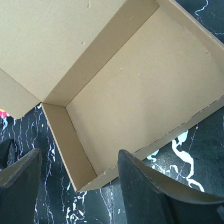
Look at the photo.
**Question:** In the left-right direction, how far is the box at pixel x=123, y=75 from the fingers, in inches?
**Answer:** Just about 3in to the right.

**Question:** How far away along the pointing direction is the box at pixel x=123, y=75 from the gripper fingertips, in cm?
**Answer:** It's 21cm.

